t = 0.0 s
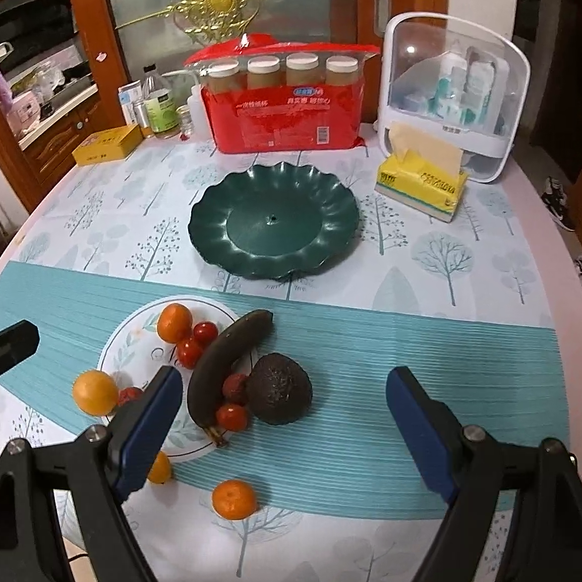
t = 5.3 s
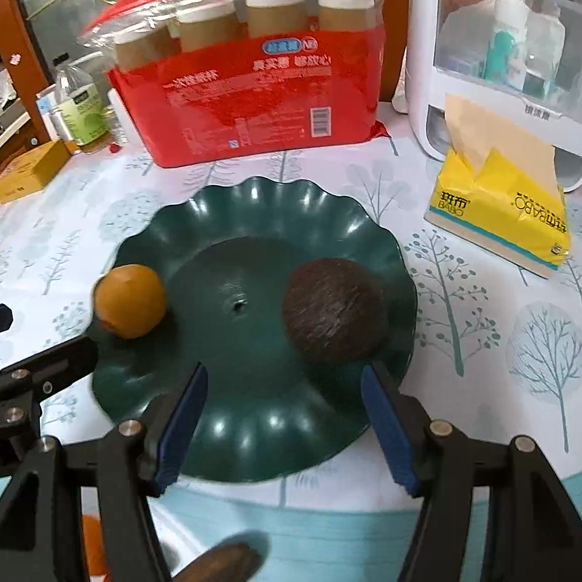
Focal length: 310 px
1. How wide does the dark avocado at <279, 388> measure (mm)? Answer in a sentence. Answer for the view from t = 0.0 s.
A grasp on the dark avocado at <279, 388> requires a jaw opening of about 61 mm.
